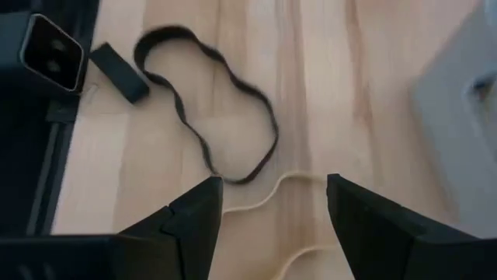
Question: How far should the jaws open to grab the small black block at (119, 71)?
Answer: Approx. 1.9 centimetres

